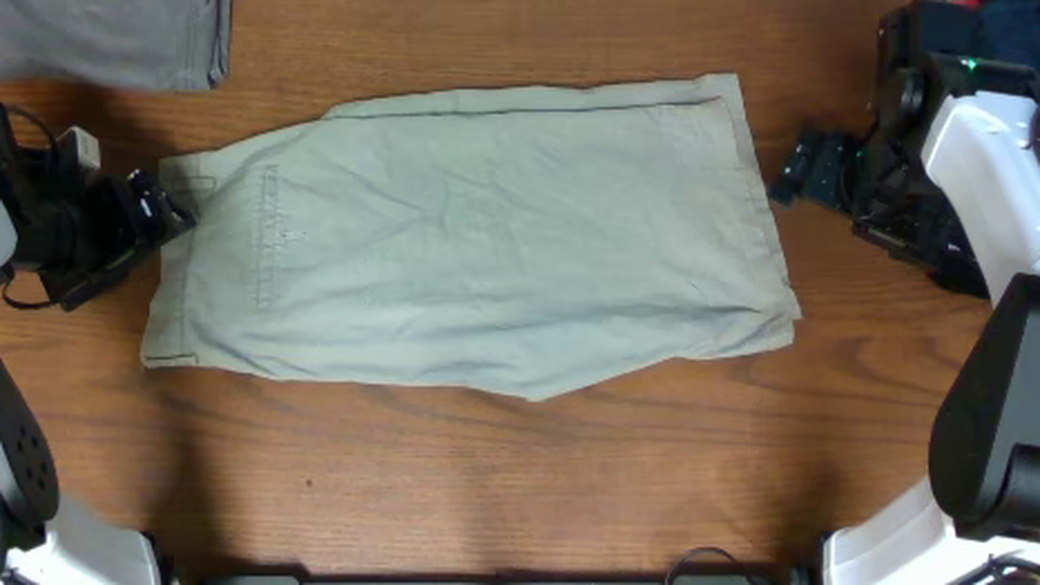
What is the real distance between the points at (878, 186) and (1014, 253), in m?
0.236
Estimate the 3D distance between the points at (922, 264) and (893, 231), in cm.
3.9
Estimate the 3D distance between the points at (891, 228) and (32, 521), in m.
0.635
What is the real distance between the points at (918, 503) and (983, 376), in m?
0.129
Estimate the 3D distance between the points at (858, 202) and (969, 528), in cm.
33.2
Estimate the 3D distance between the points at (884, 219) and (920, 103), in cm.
16.6
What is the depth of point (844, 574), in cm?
65.5
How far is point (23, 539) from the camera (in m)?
0.492
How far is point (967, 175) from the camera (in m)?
0.576
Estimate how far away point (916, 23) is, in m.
0.706
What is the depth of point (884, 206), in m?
0.754
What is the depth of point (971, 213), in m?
0.566
